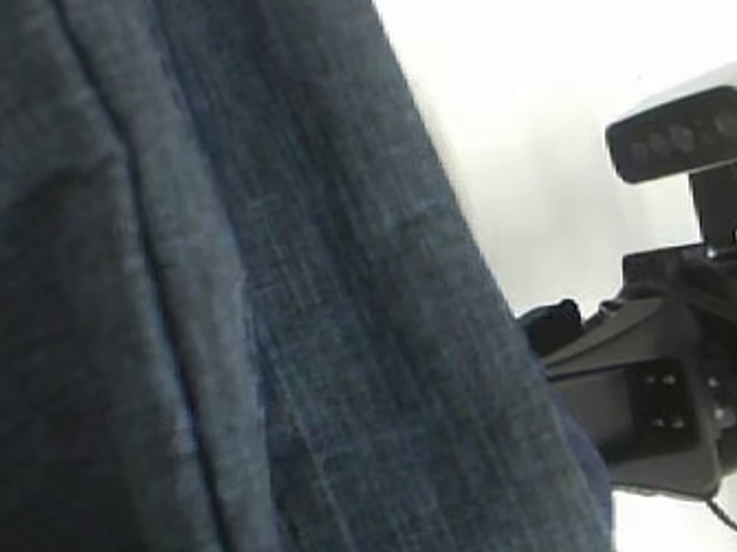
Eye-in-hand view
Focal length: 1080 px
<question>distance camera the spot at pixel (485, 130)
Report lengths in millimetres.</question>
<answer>Approximately 539 millimetres</answer>
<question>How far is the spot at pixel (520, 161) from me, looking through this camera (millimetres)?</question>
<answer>Approximately 551 millimetres</answer>
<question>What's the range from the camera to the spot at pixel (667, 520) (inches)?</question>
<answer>Approximately 22.0 inches</answer>
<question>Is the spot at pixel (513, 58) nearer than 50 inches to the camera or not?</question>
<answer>Yes</answer>
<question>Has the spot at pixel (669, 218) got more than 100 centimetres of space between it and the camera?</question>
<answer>No</answer>
